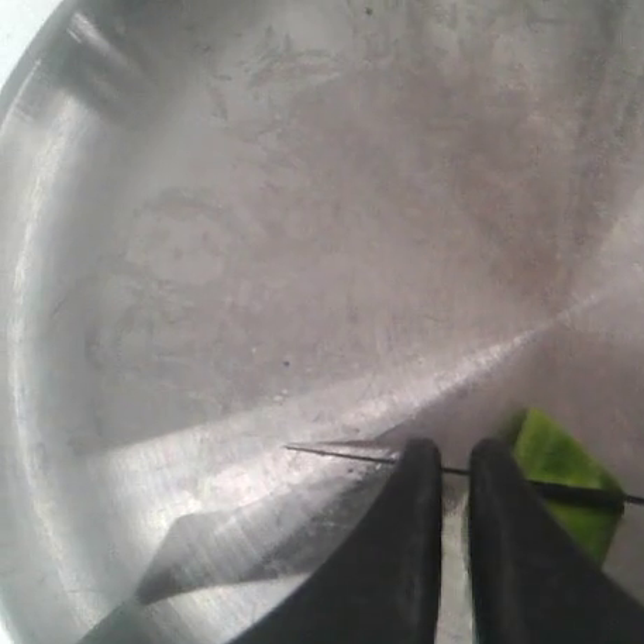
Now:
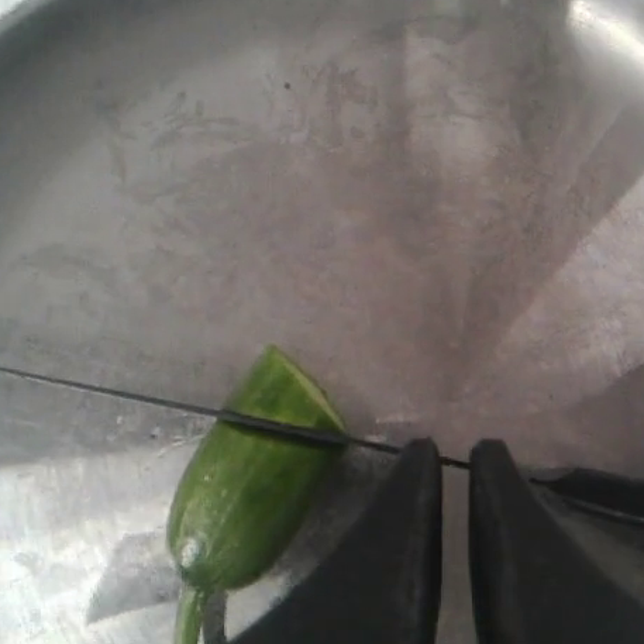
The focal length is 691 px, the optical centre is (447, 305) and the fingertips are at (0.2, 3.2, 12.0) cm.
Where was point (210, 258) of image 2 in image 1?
[316, 190]
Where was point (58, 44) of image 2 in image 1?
out of view
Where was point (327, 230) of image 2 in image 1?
[423, 152]
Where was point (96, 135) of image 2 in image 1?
[196, 79]
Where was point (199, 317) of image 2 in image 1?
[313, 248]
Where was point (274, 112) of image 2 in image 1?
[358, 39]
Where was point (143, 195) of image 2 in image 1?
[246, 133]
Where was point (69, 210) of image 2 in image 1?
[179, 155]
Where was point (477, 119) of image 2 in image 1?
[558, 24]
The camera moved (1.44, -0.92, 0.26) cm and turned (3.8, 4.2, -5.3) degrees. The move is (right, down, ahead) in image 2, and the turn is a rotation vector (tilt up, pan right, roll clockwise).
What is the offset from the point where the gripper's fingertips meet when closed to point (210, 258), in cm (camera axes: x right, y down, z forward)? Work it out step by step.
Same point in image 1: (316, 190)
Lens distortion: small
With the camera's turn undone = (316, 190) rotated by (-3.8, -4.2, 5.3) degrees = (273, 221)
Parallax in x = 273 - 210 = 63 px
Pixels from centre = 273 - 447 = -174 px
Depth = (focal length * move right - pixels from centre * move ahead) / parallax = (691 * 1.44 - (-174) * 0.26) / 63 = (995.04 - (-45.24)) / 63 = 1040.28 / 63 = 16.5 cm
Right of the camera = (x - centre x) * depth / focal length = (210 - 447) * 16.5 / 691 = -5.7 cm
Down from the camera = (y - centre y) * depth / focal length = (258 - 305) * 16.5 / 691 = -1.1 cm
From the fingertips = (right, down, depth) - fingertips = (-5.7, -1.1, 16.5) - (0.2, 3.2, 12.0) = (-5.9, -4.3, 4.5) cm
If I closed now, would that point be between the fingertips? no
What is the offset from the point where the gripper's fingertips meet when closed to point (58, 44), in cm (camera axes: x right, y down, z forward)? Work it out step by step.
Same point in image 1: out of view, so can't triangulate
Depth ≈ 16.1 cm
Right of the camera ≈ -8.9 cm
Down from the camera ≈ -6.0 cm
From the fingertips = (right, down, depth) - fingertips = (-8.9, -6.0, 16.1) - (0.2, 3.2, 12.0) = (-9.1, -9.2, 4.1) cm
If I closed now, would that point be between the fingertips? no
